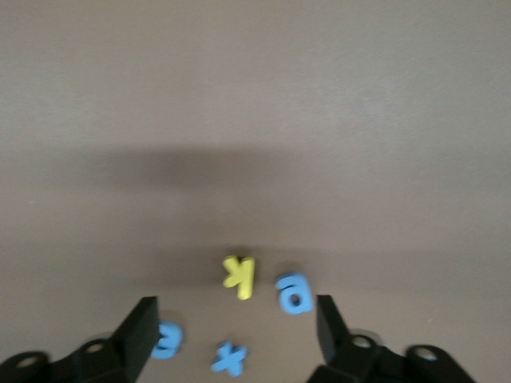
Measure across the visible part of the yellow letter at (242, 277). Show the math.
Actual size ~ 2.0 cm
Edge pixels: (227, 276), (252, 279)
Size in pixels = sqrt((252 - 227)**2 + (279 - 276)**2) = 25 px
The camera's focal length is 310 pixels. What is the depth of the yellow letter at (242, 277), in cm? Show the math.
Depth = focal length * actual size / size in pixels = 310 * 2.0 / 25 = 24.8 cm
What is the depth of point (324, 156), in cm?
23.1
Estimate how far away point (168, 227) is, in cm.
24.6
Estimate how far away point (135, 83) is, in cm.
22.7
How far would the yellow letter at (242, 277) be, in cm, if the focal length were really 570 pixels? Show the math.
Depth = focal length * actual size / size in pixels = 570 * 2.0 / 25 = 45.6 cm
